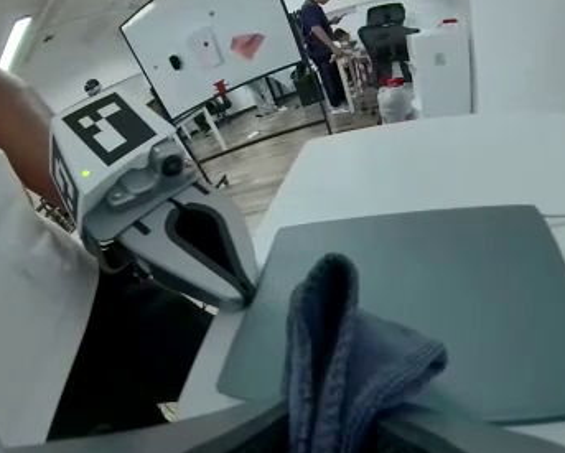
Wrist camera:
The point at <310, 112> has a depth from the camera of 339.7cm.
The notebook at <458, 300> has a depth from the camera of 11.1cm.
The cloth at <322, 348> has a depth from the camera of 8.5cm.
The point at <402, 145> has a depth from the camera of 29.8cm.
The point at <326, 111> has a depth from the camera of 334.9cm.
